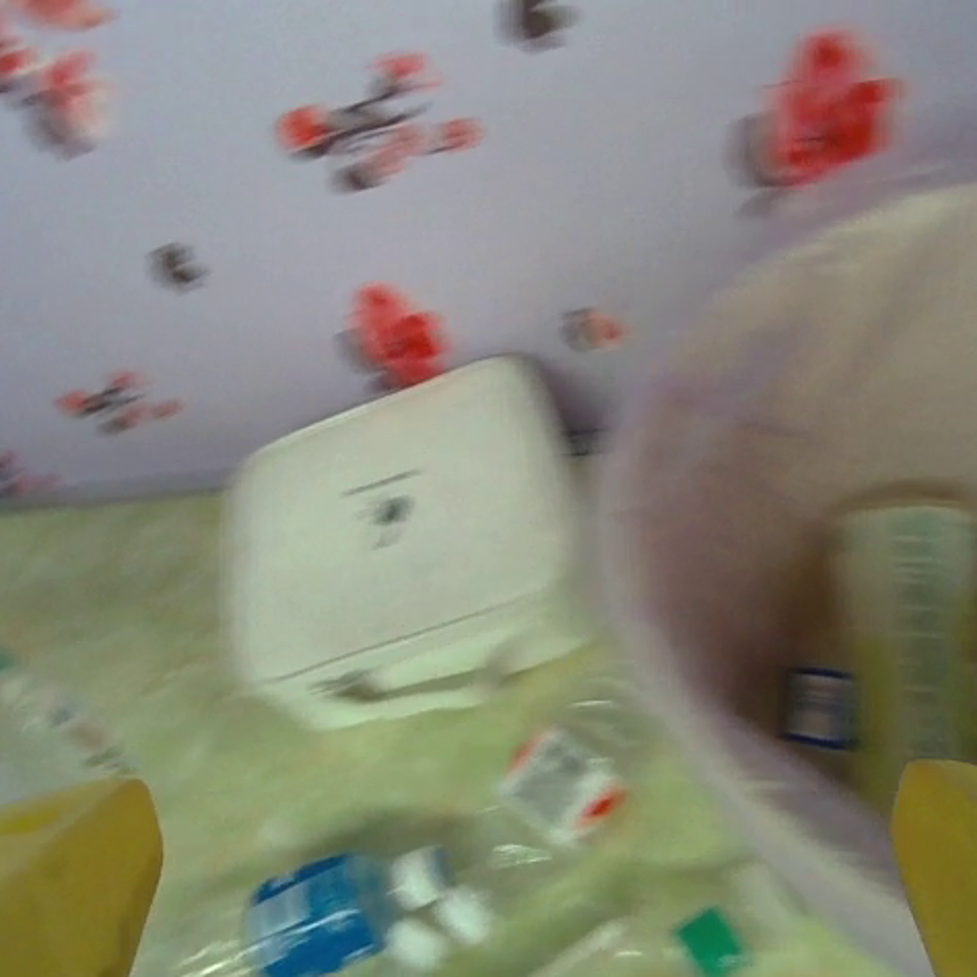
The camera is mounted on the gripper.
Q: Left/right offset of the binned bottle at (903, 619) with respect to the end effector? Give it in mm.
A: 185 to the right
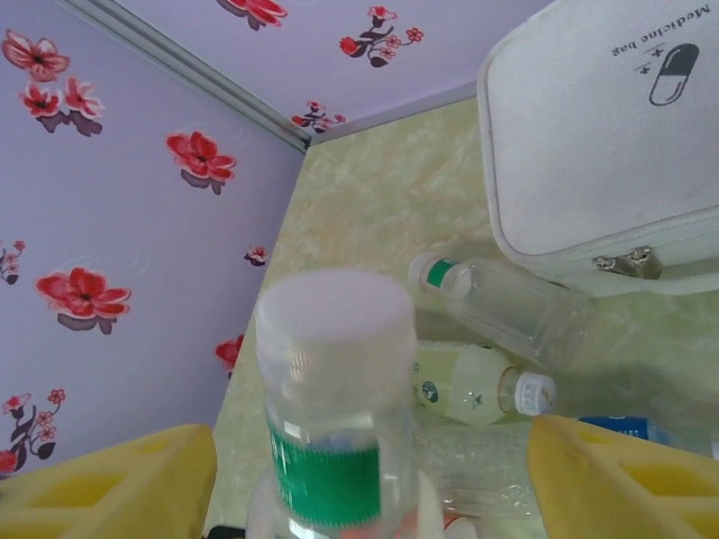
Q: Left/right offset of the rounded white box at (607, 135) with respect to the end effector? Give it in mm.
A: 154 to the right
